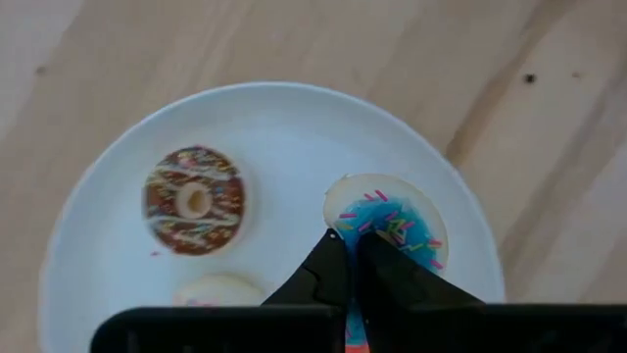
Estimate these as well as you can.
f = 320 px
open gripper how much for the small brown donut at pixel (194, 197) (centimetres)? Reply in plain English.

In reality, the small brown donut at pixel (194, 197) is 4.3 cm wide.

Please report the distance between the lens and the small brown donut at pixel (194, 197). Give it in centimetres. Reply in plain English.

The range from the camera to the small brown donut at pixel (194, 197) is 13.5 cm.

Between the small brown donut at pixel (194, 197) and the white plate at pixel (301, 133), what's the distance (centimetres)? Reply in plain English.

The segment joining the small brown donut at pixel (194, 197) and the white plate at pixel (301, 133) has a length of 5.3 cm.

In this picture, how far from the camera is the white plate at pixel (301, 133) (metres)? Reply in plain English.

The distance from the camera to the white plate at pixel (301, 133) is 0.139 m.

